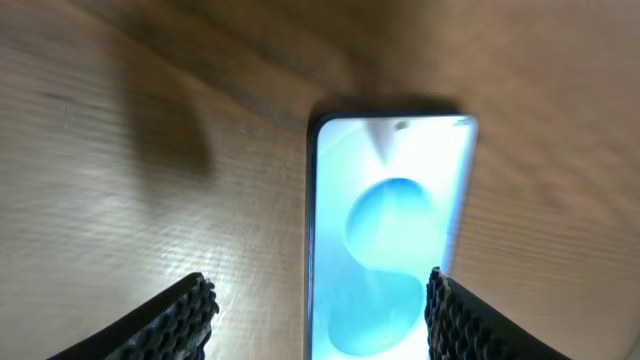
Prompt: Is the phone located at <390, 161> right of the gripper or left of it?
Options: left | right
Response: right

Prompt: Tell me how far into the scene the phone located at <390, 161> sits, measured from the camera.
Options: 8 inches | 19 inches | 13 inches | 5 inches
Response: 5 inches

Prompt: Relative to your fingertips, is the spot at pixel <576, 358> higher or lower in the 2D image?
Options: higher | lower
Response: lower

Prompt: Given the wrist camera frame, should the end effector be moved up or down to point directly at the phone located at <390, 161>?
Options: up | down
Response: up

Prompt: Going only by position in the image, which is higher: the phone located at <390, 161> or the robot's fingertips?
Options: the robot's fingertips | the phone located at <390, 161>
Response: the phone located at <390, 161>

